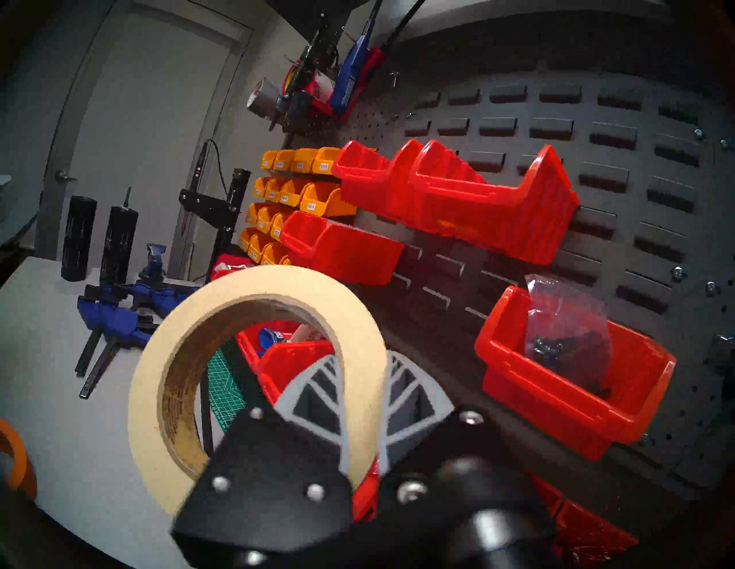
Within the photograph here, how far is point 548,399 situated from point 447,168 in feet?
0.65

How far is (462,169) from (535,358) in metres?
0.19

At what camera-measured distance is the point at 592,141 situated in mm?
259

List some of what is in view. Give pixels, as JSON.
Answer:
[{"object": "orange tape roll", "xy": [15, 453]}, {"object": "cream masking tape ring", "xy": [254, 285]}]

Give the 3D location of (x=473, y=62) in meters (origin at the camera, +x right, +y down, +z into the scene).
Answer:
(0.171, -0.339, 0.379)

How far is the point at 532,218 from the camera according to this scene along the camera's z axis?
0.20m

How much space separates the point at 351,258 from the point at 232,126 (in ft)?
6.64

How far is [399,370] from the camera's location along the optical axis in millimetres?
102

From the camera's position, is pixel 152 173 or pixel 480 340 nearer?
pixel 480 340

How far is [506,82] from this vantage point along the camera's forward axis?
1.109ft

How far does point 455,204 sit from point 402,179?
0.238 feet

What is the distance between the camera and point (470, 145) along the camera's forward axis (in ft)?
1.23

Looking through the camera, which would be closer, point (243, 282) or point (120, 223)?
point (243, 282)

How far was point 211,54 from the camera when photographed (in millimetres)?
1686

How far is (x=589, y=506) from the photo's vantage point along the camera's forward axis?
0.697 ft

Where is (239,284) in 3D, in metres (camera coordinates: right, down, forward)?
(-0.061, 0.001, 0.135)

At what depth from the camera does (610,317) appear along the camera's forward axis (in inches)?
9.31

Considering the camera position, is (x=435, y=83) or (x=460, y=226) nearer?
(x=460, y=226)
